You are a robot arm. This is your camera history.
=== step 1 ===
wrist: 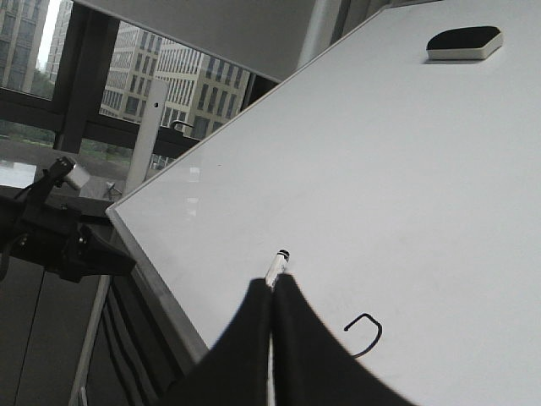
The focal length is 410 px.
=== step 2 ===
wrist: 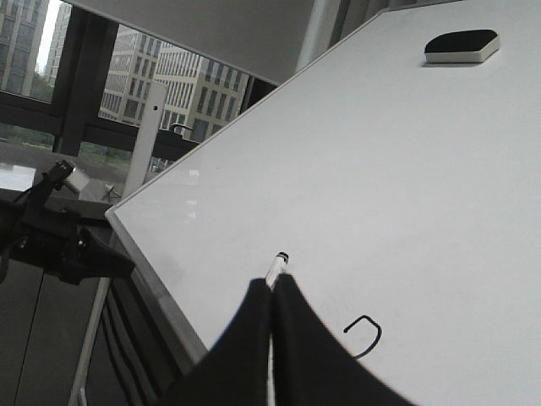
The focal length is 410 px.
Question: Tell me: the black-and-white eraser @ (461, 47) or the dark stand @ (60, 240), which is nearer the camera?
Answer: The dark stand is nearer the lens.

